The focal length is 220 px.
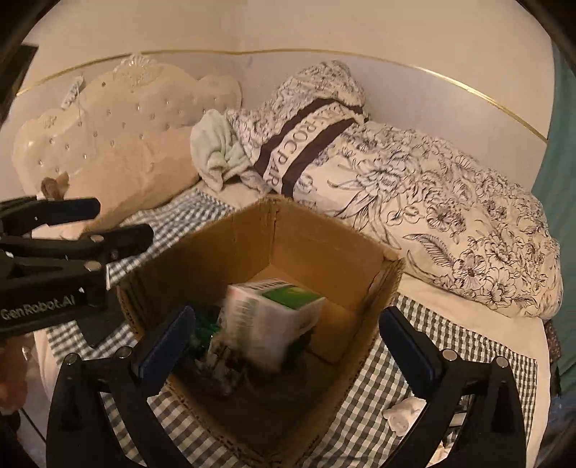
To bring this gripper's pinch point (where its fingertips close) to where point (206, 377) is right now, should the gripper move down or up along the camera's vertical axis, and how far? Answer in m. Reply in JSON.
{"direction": "down", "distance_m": 0.126}

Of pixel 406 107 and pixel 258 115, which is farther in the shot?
pixel 406 107

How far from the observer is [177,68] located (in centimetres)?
93.2

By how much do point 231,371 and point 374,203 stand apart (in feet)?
1.304

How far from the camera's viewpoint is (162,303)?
9.41 inches

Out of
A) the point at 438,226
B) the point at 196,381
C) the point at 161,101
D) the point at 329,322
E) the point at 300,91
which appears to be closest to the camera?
the point at 196,381

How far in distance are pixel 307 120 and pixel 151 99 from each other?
3.451 ft

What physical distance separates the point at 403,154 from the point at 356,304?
15.15 inches

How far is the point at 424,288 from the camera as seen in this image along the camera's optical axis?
418 millimetres

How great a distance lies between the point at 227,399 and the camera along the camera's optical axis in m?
0.225

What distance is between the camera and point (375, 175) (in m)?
0.437

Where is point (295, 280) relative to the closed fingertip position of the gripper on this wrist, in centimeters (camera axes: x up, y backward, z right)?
(-3.3, -27.1, 1.3)

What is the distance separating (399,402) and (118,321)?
46.5cm

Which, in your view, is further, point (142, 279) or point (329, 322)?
point (329, 322)

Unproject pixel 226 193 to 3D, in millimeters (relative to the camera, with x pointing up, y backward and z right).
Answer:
(146, -643, -184)

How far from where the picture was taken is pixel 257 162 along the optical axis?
1.744ft

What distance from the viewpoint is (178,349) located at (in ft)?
0.281

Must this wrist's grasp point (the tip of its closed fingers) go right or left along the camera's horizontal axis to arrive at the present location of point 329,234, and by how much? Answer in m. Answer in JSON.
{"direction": "right", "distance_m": 0.059}

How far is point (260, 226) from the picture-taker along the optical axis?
0.349 m

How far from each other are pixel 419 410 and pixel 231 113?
85.2cm

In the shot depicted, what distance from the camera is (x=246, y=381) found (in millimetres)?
246

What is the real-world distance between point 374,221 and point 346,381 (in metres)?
0.354

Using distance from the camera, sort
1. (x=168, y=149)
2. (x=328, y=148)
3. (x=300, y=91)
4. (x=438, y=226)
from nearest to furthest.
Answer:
(x=438, y=226), (x=328, y=148), (x=168, y=149), (x=300, y=91)

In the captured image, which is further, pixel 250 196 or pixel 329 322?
pixel 250 196

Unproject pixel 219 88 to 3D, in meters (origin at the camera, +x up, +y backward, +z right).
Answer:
(1.066, -1.222, -0.471)

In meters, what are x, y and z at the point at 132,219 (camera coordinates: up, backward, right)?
(0.057, -0.449, -0.381)

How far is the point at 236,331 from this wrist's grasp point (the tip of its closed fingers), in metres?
0.144
